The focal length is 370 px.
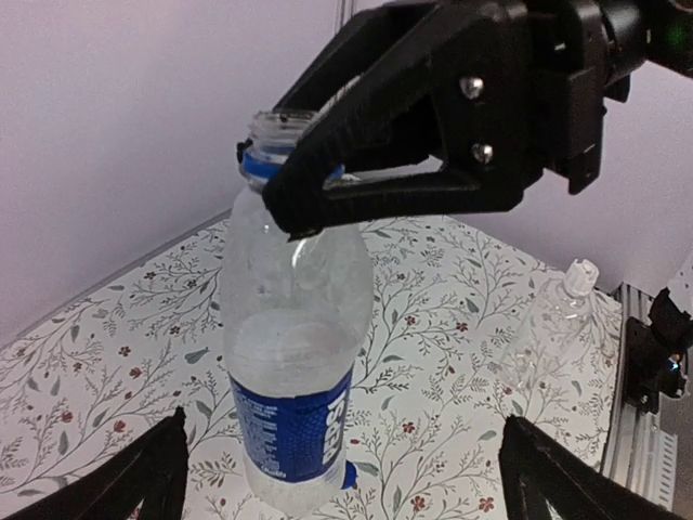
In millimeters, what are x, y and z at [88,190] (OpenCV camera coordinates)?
(-364, -92, 436)

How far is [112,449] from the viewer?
1.002ft

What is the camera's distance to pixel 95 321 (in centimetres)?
43.6

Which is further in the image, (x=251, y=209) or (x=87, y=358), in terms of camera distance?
(x=87, y=358)

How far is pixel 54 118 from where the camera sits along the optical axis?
352 mm

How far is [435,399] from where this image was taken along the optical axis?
0.403 metres

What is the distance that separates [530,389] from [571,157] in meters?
0.418

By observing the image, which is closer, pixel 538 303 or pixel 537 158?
pixel 537 158

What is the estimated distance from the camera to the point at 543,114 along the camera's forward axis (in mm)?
93

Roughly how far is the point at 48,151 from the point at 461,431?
616mm

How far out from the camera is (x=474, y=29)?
0.244ft

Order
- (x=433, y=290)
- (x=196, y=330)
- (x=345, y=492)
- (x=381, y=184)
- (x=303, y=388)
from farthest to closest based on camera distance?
(x=433, y=290), (x=196, y=330), (x=345, y=492), (x=303, y=388), (x=381, y=184)

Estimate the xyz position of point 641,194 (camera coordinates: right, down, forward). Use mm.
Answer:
(552, -112, 524)

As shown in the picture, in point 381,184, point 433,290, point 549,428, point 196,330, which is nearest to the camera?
point 381,184

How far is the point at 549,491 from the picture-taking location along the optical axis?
6.4 cm

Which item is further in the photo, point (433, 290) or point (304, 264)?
point (433, 290)

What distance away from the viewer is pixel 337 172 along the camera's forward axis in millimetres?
107

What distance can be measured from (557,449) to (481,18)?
10.4cm

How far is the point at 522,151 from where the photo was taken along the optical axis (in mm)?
98

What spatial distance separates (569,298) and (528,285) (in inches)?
9.74

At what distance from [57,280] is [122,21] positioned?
15.06 inches

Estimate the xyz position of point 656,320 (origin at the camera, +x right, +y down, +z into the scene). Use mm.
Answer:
(453, 94, 395)

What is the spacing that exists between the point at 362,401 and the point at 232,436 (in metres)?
0.149
